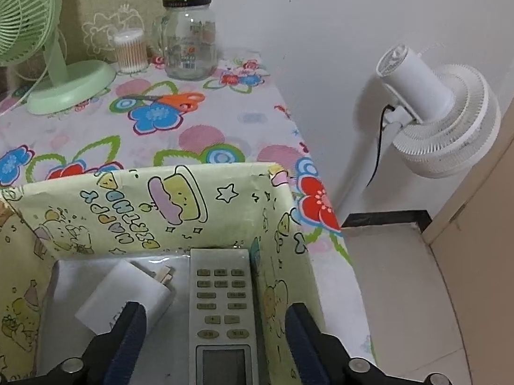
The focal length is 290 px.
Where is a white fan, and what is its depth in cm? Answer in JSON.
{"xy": [438, 121], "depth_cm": 40.5}
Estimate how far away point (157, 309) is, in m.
0.187
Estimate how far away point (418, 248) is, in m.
1.055
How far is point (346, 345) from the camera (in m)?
0.195
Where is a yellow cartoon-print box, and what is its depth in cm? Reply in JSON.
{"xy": [147, 191], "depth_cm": 17.0}
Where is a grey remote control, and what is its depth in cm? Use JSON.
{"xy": [224, 336], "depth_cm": 17.6}
